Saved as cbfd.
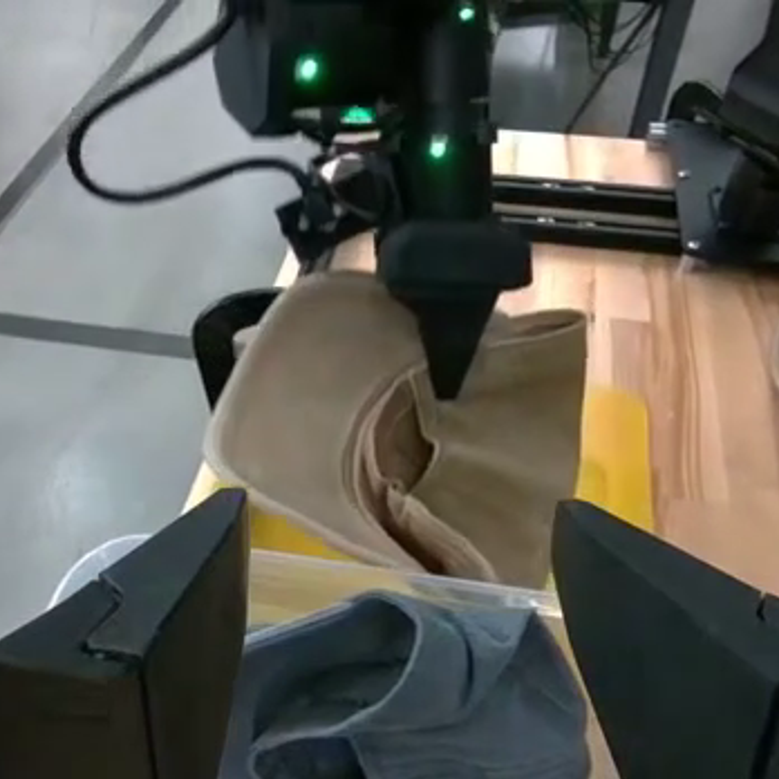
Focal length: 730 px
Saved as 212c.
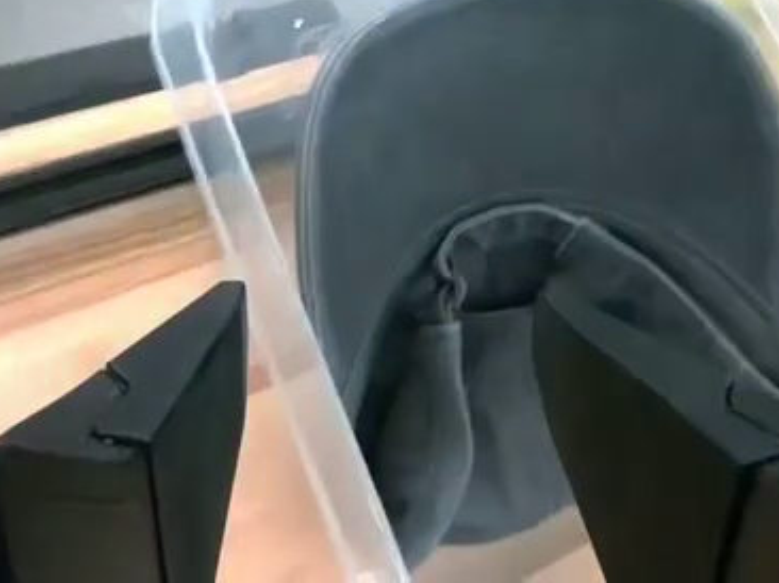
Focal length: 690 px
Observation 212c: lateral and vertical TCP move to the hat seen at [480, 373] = Right: 4.0 cm, down: 10.4 cm
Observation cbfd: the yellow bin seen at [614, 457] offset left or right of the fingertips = Right: 15.9 cm
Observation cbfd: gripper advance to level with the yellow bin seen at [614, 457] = 35.5 cm
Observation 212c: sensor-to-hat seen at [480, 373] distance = 28.1 cm
